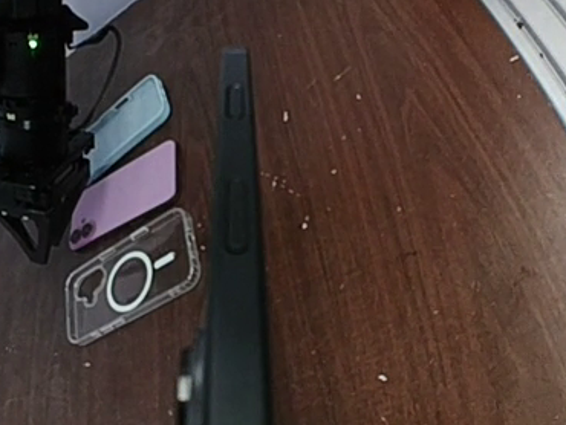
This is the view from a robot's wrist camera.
Operator: Looking at this photo, is point (121, 22) or point (193, 222) farther from where the picture was taken?
Robot: point (121, 22)
Operator: If I'm looking through this camera, how far away is point (372, 349) (meters)? Roughly is fine.
Robot: 0.29 m
Operator: For point (98, 133) and point (543, 153), which is farther from the camera?
Robot: point (98, 133)
Operator: Is point (86, 162) in front of point (312, 355), as seen from the camera? Write 1 for yes and 0 for no.
Robot: 0
Operator: Based on this photo, what's the distance between point (98, 133) and point (86, 162) (meters)? Roughly is fine.
Robot: 0.17 m
